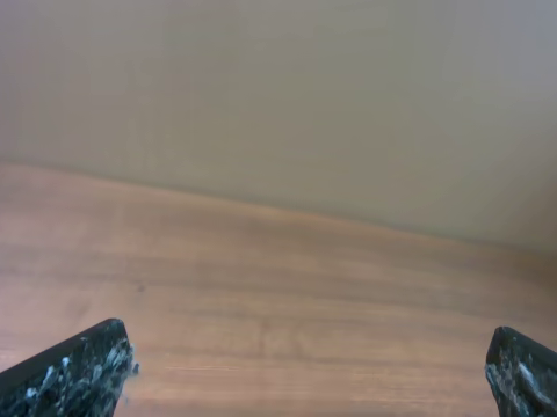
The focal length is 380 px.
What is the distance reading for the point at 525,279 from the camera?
628 millimetres

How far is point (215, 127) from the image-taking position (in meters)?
0.60

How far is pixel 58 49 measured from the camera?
53.1cm

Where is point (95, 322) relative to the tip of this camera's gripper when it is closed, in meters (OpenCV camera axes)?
(-0.170, 0.068, 0.255)

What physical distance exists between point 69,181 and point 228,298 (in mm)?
329

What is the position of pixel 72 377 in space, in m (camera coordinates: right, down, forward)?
(-0.040, 0.033, 0.078)

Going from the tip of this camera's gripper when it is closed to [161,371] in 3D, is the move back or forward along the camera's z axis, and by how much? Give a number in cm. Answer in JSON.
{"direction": "forward", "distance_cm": 22.1}

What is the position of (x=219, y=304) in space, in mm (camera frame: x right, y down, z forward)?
(-61, 101, 405)

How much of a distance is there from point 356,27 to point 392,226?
14.06 inches

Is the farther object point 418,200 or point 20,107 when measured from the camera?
point 418,200

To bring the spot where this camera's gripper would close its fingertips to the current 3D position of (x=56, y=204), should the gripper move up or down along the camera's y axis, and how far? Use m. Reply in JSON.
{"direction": "up", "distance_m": 0.039}

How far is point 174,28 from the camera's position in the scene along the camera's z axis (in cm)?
52.8

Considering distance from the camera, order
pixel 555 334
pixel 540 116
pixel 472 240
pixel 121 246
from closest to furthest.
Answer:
1. pixel 121 246
2. pixel 555 334
3. pixel 540 116
4. pixel 472 240

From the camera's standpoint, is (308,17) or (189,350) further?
(308,17)

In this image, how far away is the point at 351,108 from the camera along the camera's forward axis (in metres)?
0.60

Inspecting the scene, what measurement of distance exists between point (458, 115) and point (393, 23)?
19.3cm

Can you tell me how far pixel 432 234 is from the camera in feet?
2.36

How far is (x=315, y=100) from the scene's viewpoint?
1.925 feet

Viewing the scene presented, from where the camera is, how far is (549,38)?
56.5 centimetres

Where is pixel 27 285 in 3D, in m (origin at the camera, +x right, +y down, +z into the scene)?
(-0.233, 0.072, 0.372)

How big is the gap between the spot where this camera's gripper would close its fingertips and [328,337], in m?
0.32

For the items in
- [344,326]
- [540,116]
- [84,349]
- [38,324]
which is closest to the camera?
[84,349]

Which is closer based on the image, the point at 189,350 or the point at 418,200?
the point at 189,350

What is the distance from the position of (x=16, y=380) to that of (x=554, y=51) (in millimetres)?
767

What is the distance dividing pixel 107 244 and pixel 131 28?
0.963 feet

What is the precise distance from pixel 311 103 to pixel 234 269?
0.29 m

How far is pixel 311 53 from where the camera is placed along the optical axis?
55.5cm
